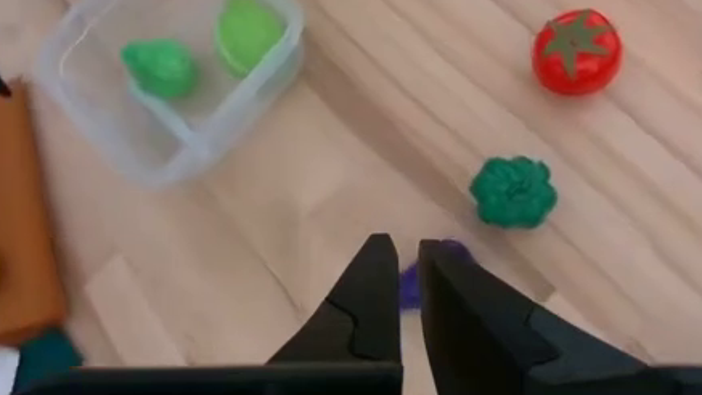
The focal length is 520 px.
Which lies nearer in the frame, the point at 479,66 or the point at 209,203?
the point at 479,66

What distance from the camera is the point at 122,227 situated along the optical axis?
42.2 centimetres

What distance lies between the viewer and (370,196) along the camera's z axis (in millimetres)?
376

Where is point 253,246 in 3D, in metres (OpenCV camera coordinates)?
(-0.073, 0.036, 0.391)

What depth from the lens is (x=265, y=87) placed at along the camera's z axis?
364 millimetres

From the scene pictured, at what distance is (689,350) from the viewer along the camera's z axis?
1.012ft

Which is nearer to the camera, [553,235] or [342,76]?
[553,235]

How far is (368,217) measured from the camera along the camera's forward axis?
37.3 centimetres

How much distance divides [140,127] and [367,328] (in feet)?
1.368

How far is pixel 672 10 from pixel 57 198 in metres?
0.498

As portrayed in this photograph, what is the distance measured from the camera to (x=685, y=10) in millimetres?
346

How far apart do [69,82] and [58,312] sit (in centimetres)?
18.1

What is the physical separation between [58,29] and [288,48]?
0.622 ft

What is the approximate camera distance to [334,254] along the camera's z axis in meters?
0.374

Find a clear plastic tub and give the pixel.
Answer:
[172, 45]

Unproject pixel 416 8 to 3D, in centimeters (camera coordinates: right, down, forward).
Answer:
(5.1, -14.6, 39.7)

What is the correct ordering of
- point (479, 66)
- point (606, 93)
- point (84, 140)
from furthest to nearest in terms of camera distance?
point (84, 140)
point (479, 66)
point (606, 93)

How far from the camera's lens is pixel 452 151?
367 mm
